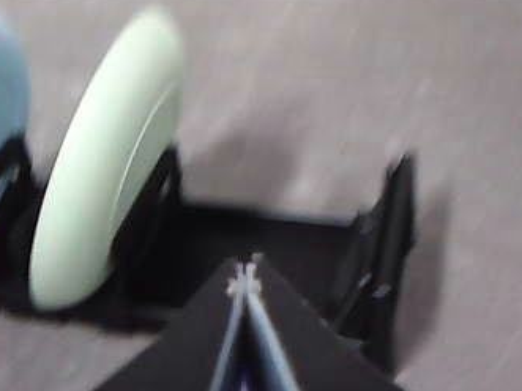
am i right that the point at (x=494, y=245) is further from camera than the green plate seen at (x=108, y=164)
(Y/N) Y.
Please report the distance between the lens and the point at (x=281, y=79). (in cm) I'd say 69.3 cm.
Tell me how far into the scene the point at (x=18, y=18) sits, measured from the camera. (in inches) The camera is 34.2 in from the point at (x=18, y=18).
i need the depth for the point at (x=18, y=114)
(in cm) 54.8 cm, roughly.
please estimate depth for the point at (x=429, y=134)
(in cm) About 60.3 cm from the camera.
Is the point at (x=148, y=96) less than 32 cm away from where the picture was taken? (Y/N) N.
